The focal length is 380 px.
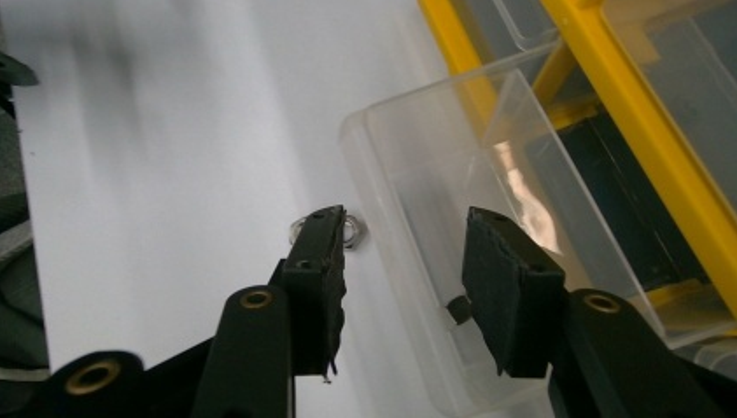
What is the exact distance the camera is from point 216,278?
244 millimetres

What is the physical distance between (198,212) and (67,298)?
100 mm

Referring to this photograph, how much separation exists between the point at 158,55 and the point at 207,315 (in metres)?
0.209

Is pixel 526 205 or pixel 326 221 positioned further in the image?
pixel 526 205

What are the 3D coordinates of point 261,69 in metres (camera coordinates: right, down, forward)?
(-0.081, -0.106, 0.288)

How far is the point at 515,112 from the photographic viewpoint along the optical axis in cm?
17.3

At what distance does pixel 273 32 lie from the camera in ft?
0.974

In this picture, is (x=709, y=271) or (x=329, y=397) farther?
(x=329, y=397)

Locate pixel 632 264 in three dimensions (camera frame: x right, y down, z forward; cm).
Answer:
(15.1, 3.2, 21.7)

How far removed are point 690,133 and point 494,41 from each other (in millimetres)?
123

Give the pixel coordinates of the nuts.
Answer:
[352,231]

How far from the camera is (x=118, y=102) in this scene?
288mm

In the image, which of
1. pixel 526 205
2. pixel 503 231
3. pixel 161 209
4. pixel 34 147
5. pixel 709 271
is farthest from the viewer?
pixel 34 147

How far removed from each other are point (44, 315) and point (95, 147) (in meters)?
0.120

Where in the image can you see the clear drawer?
(431, 184)

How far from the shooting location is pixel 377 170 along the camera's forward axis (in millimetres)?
145

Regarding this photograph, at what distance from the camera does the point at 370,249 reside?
0.242 meters

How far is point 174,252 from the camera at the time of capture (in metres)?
0.251

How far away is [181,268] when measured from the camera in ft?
0.813
